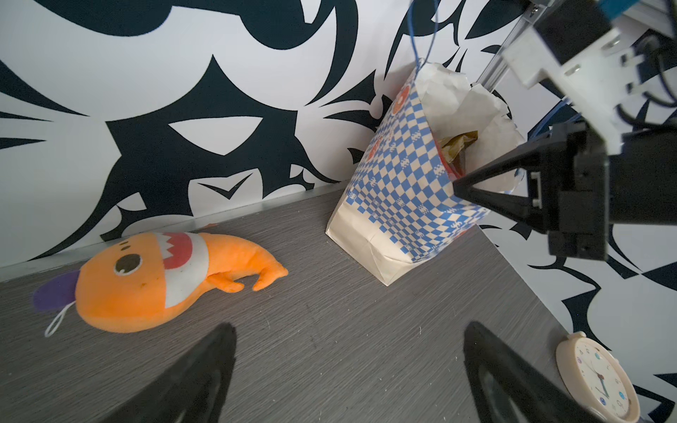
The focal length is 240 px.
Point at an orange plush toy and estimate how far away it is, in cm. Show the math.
Location: (146, 278)
Edge pixels: (142, 233), (171, 318)
Size in pixels = sqrt((171 - 142)**2 + (318 - 233)**2) = 90 px
Real size ~ 10.0 cm
Depth = focal length * real size / size in pixels = 240 * 10.0 / 90 = 26.7 cm
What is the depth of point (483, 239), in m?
0.62
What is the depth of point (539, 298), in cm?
55.7
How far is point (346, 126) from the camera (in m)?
0.47
